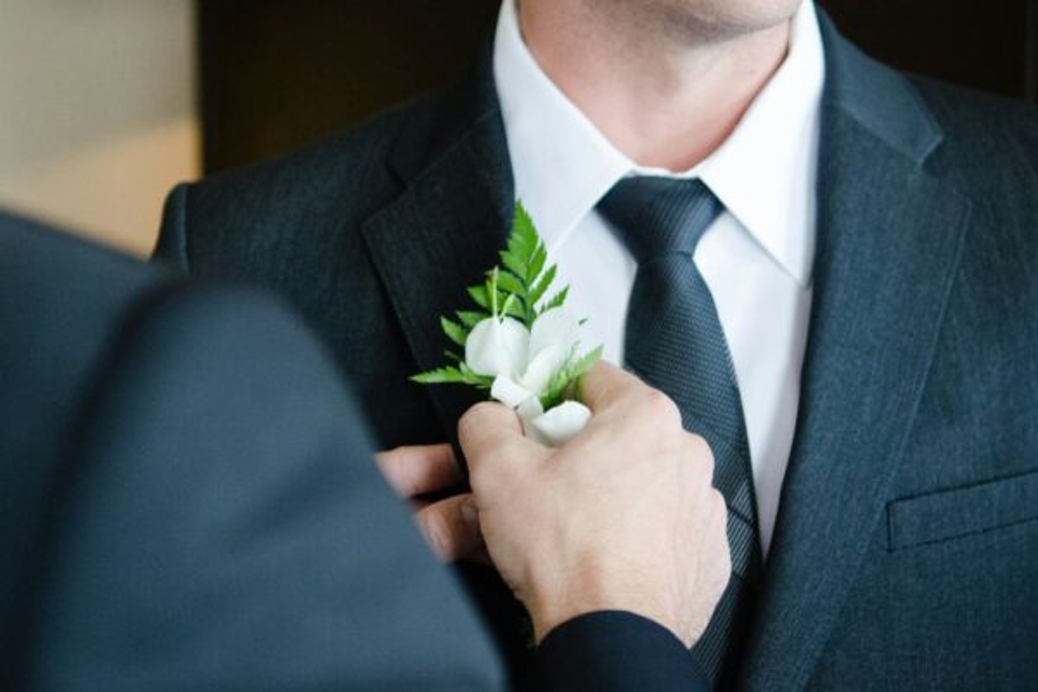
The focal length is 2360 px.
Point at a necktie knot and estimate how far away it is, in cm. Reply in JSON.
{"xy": [659, 215], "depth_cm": 106.7}
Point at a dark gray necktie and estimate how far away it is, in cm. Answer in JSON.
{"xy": [689, 369], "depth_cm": 102.7}
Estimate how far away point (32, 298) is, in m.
0.55
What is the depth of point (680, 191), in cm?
107.3
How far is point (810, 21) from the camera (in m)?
1.12
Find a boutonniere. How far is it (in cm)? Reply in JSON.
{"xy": [521, 341], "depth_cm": 96.5}
